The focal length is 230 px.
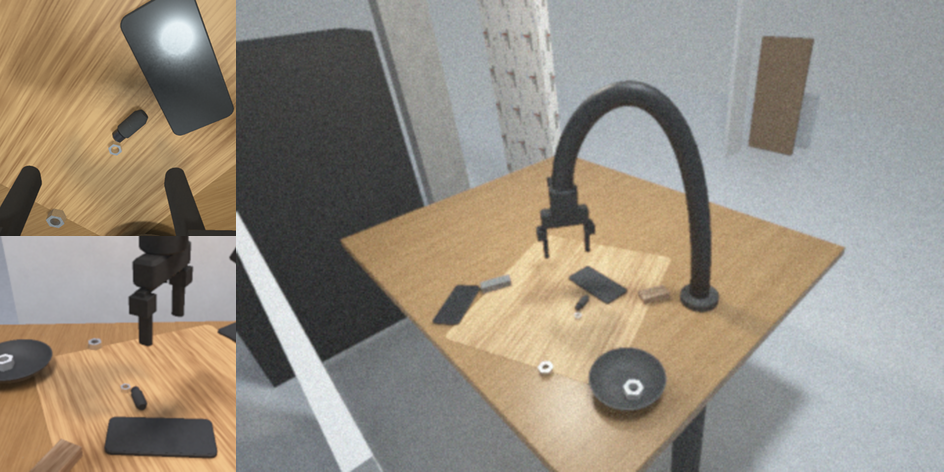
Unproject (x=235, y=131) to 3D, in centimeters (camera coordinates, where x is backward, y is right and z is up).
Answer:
(-29.0, 14.6, -1.7)

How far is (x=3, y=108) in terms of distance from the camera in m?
0.291

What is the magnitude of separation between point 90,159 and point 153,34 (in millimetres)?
181

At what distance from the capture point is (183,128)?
282mm

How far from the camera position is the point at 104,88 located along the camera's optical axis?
0.272 metres

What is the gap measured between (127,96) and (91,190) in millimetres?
160

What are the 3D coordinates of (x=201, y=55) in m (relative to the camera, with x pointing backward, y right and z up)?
(-0.241, 0.087, 0.064)

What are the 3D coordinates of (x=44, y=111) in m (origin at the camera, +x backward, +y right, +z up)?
(-0.290, -0.092, 0.008)

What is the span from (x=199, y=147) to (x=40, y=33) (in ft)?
0.770

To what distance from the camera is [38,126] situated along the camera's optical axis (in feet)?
0.987

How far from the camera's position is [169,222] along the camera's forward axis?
374 millimetres

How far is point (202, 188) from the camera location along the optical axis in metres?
0.336

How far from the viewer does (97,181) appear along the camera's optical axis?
339 millimetres

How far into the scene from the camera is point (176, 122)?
279mm

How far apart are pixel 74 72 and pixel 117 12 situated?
80 mm

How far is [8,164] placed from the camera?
0.333 metres

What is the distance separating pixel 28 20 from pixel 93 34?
68 millimetres
